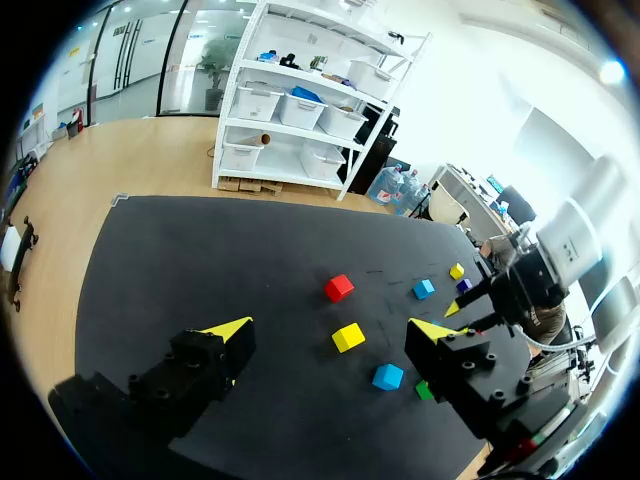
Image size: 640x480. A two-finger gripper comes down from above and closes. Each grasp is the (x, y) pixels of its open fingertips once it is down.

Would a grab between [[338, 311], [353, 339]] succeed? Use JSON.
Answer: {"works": false, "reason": "finger_hits_object"}

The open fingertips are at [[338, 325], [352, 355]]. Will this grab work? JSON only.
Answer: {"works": true}

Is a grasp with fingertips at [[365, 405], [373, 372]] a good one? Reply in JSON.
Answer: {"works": false, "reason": "finger_hits_object"}

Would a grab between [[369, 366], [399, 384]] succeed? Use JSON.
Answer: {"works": true}

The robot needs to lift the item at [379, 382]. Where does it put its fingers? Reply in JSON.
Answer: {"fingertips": [[379, 395], [386, 363]]}

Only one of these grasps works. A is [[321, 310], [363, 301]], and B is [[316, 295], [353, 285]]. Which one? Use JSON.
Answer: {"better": "B", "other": "slips"}

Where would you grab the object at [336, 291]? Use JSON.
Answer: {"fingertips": [[315, 296], [355, 286]]}

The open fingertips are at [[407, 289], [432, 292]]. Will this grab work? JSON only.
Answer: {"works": true}

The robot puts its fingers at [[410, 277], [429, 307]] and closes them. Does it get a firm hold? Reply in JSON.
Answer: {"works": true}

